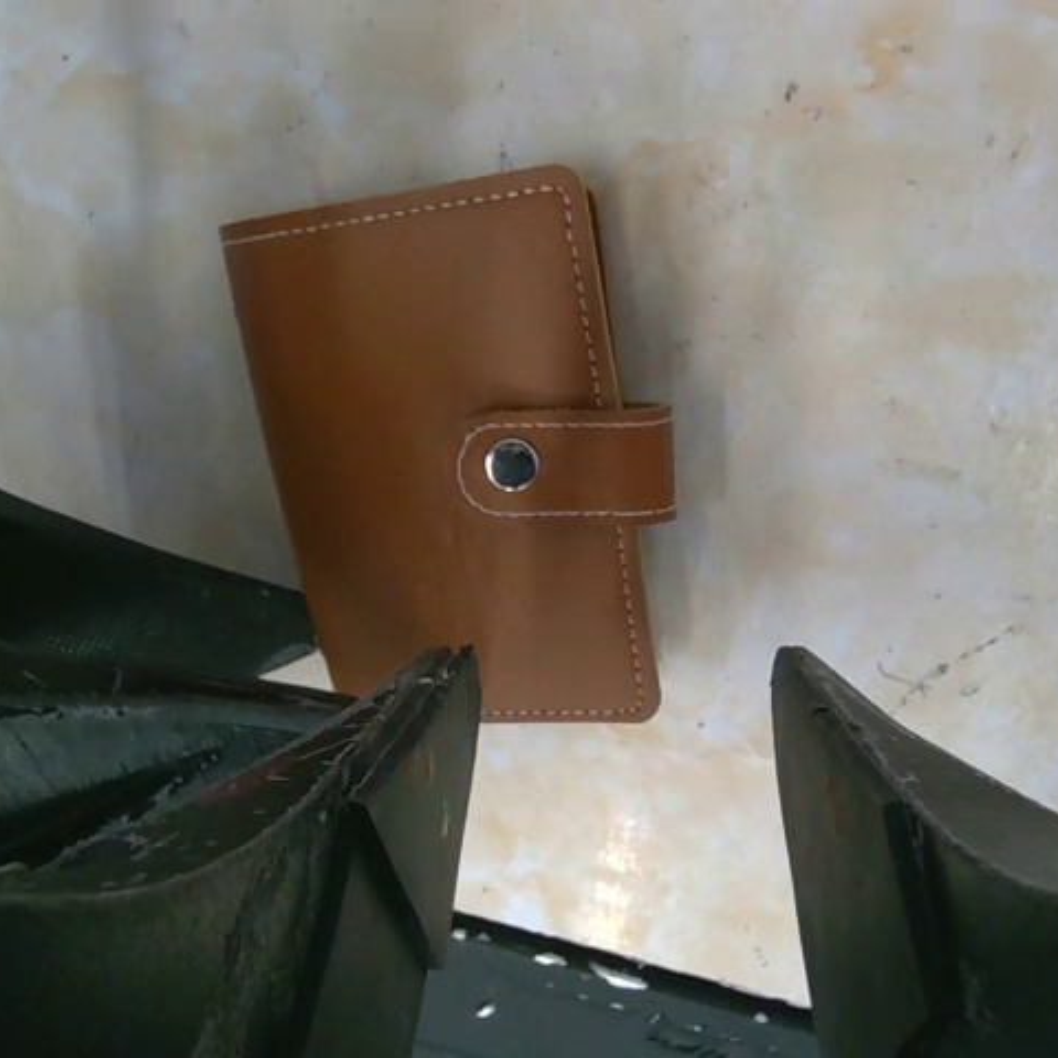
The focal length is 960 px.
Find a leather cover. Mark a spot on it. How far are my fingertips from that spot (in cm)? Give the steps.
Where the fingertips would meet: at (616, 667), depth ≈ 14.9 cm
Leather cover: at (417, 298), depth ≈ 17.2 cm
Ahead = object depth - fingertip depth = 17.2 - 14.9 = 2.3 cm
Right of the fingertips ≈ -3.6 cm
Down from the fingertips ≈ -6.3 cm
Total distance = √(ahead² + right² + down²) = √(2.3² + (-3.6)² + (-6.3)²) = 7.6 cm
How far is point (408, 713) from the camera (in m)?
0.11
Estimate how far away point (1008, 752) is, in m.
0.20
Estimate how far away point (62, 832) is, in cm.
15.3
